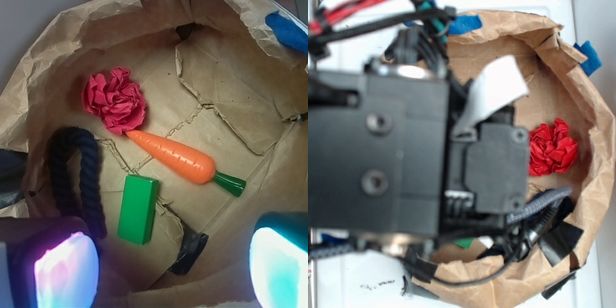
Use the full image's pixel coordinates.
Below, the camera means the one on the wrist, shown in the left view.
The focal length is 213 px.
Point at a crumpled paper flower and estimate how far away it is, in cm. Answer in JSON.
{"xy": [115, 100], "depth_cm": 18.8}
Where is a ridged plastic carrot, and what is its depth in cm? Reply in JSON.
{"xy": [174, 157], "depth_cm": 20.0}
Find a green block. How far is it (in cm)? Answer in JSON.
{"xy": [137, 209], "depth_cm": 19.6}
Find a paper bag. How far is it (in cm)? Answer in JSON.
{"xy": [227, 83], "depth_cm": 23.3}
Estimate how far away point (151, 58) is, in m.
0.23
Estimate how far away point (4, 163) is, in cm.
12.5
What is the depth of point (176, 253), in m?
0.21
